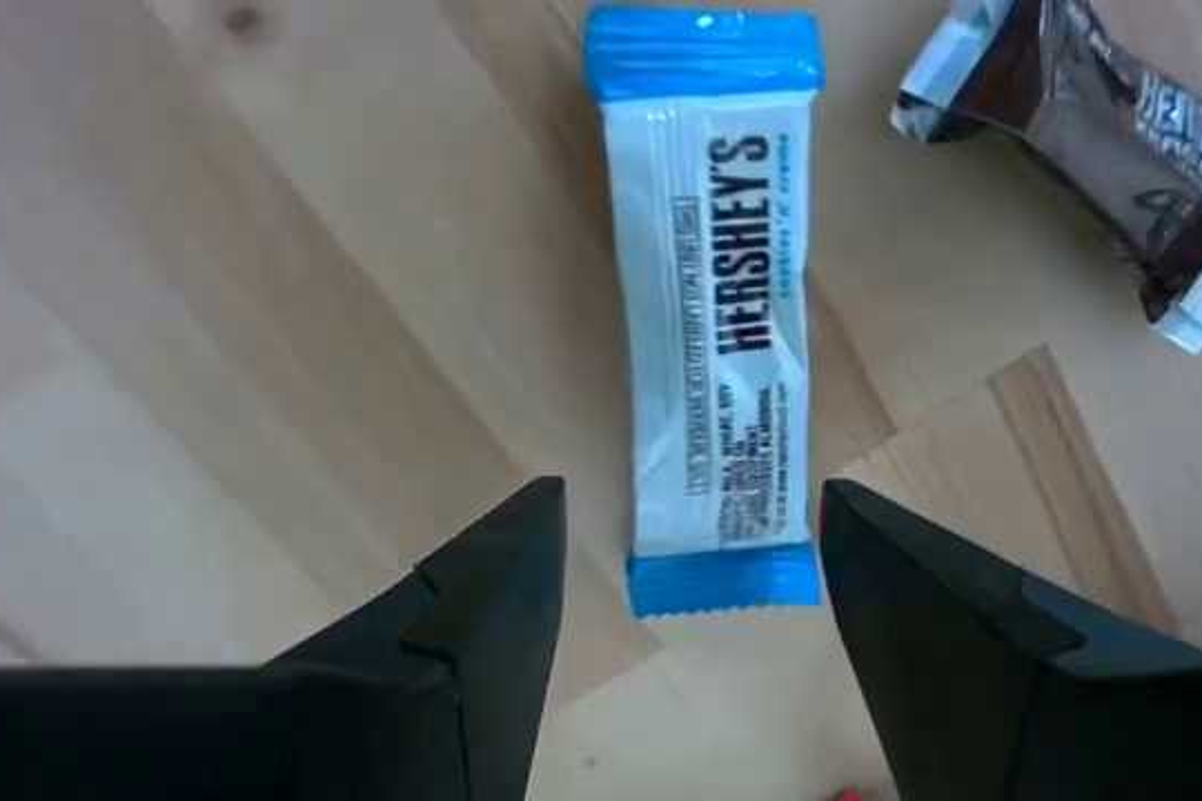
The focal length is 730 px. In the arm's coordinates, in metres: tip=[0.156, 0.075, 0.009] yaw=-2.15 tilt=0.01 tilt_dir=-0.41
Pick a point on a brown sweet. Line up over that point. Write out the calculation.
Brown sweet: at (1114, 154)
Spot straight below the gripper: (711, 504)
Gap right in the picture: about 0.055 m
Gap up in the picture: about 0.053 m
Picture right, in the arm's axes = (cos(yaw), sin(yaw)) = (cos(-2.15), sin(-2.15)) = (-0.547, -0.837)
Picture up, in the arm's axes = (-sin(yaw), cos(yaw)) = (0.837, -0.547)
Move = gap right * picture right + gap up * picture up = 0.055 * (-0.547, -0.837) + 0.053 * (0.837, -0.547) = (0.014, -0.075) m
Target = tip + move = (0.156, 0.075) + (0.014, -0.075) = (0.170, 0.000) m
Length of the move = sqrt(0.014^2 + (-0.075)^2) = 0.076 m
Lined up to begin with (within 0.02 m)? 0.076 >= 0.02, so no
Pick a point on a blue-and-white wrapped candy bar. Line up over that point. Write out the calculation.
Blue-and-white wrapped candy bar: at (713, 334)
Spot straight below the gripper: (711, 504)
Gap right in the picture: about -0.001 m
Gap up in the picture: about 0.027 m
Picture right, in the arm's axes = (cos(yaw), sin(yaw)) = (cos(-2.15), sin(-2.15)) = (-0.547, -0.837)
Picture up, in the arm's axes = (-sin(yaw), cos(yaw)) = (0.837, -0.547)
Move = gap right * picture right + gap up * picture up = -0.001 * (-0.547, -0.837) + 0.027 * (0.837, -0.547) = (0.023, -0.014) m
Target = tip + move = (0.156, 0.075) + (0.023, -0.014) = (0.179, 0.061) m
Length of the move = sqrt(0.023^2 + (-0.014)^2) = 0.027 m
Lined up to begin with (within 0.02 m)? 0.027 >= 0.02, so no
